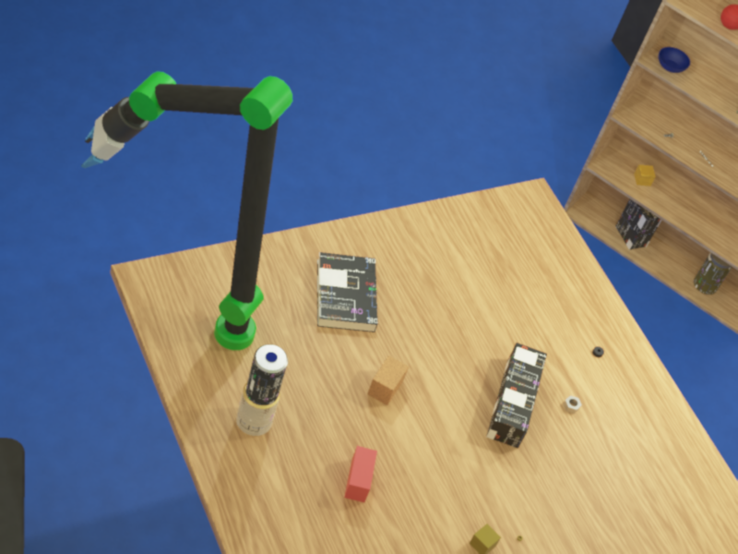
Now determine: the surface at x=209, y=241 or the box at x=517, y=395, which is farther from the camera?
Answer: The surface at x=209, y=241 lies farther out.
the depth at the block at x=361, y=474? A rough figure will do.
Answer: Maybe 2.7 metres.
What's the distance to the surface at x=349, y=297 from the camera position? A rough figure will do.
Answer: The depth is 3.0 metres.
Say whether the surface at x=148, y=24 sits closer to the lens than the surface at x=348, y=311 does. (yes/no)
Answer: No
Report the depth value at the surface at x=111, y=6. A rough figure will do.
Answer: Looks like 4.8 metres.
